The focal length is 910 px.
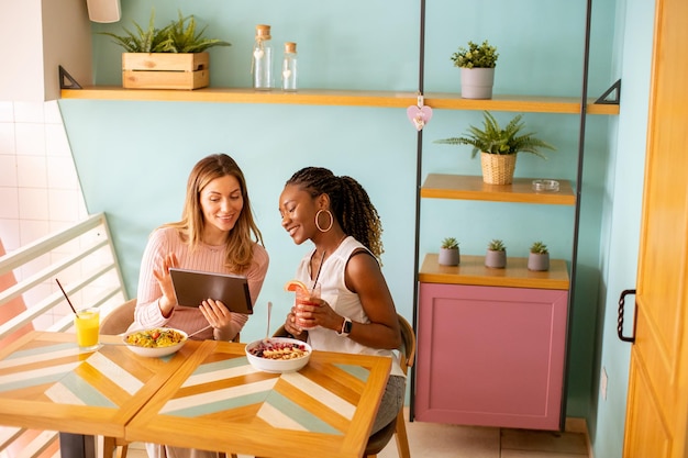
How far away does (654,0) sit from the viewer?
100 inches

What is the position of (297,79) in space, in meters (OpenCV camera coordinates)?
(-0.19, -0.62, 3.73)

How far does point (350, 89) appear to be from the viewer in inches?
147

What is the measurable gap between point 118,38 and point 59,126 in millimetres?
534

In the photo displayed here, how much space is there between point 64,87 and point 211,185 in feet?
3.32

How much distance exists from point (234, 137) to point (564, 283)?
1.50 m

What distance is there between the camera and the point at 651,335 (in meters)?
2.20

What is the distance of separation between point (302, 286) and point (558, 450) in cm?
160

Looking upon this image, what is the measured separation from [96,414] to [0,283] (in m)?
2.14

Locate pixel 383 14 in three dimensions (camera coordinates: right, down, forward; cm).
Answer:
(16, -86, 365)

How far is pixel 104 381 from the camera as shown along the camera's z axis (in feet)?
7.84

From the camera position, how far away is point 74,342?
8.79ft

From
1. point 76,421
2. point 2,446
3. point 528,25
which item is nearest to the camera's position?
point 76,421

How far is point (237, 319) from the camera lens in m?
3.05

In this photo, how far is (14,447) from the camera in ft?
13.2

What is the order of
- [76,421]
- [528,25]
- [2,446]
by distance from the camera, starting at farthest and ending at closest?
[528,25] → [2,446] → [76,421]

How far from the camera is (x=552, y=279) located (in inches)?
135

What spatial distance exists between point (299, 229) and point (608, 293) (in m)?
1.25

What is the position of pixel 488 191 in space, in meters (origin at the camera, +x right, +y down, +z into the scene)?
(0.53, -0.14, 3.35)

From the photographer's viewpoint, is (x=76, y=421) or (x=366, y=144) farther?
(x=366, y=144)

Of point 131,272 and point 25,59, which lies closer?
point 25,59

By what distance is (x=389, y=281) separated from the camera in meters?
3.91

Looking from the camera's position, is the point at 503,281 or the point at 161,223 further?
the point at 161,223
